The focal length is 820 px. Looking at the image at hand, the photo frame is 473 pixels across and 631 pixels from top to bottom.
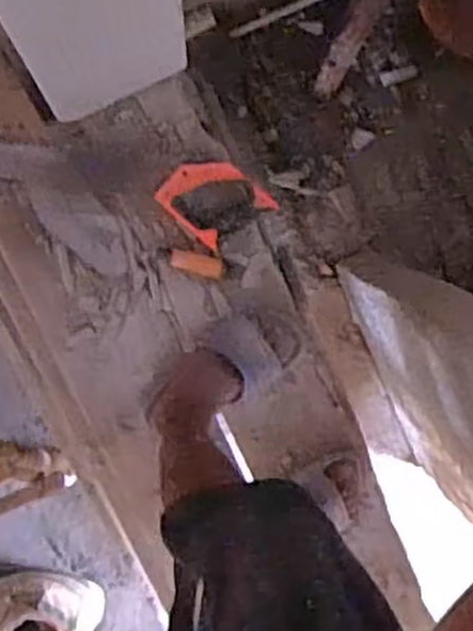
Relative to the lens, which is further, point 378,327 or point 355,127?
point 355,127

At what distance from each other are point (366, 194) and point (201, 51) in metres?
0.686

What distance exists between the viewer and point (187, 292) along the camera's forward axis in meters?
1.253

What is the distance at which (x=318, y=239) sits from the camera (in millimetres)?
2563

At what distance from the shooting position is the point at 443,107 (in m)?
2.461

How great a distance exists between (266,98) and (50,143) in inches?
53.74

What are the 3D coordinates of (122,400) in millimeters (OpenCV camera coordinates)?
(-179, 133, 1281)

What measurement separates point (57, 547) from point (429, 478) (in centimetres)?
118.5

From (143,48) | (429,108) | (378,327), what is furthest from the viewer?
(429,108)

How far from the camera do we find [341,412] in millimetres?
1311

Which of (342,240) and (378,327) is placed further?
(342,240)

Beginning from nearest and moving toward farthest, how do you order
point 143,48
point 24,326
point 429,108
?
point 143,48, point 24,326, point 429,108

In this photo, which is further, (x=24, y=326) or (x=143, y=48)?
(x=24, y=326)

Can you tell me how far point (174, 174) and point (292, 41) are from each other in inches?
54.08

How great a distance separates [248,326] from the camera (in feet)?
4.135

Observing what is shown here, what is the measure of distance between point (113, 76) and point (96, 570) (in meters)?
1.957

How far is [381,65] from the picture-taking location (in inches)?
95.20

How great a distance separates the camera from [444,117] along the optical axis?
8.136 feet

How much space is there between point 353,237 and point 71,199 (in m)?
1.523

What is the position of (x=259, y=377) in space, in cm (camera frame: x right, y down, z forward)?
(3.6, 9.5, 127.6)

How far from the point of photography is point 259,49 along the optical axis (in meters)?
2.372

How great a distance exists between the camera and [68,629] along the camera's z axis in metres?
2.245

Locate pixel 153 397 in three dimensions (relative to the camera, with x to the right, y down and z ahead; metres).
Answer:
(-0.130, 0.127, 1.275)
